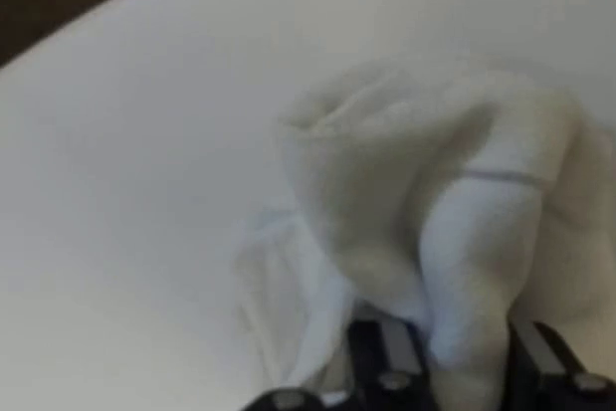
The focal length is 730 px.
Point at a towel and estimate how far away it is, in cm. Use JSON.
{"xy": [441, 229], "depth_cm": 15.2}
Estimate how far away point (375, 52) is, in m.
0.184
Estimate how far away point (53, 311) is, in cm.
21.3
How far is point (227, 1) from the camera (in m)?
0.191
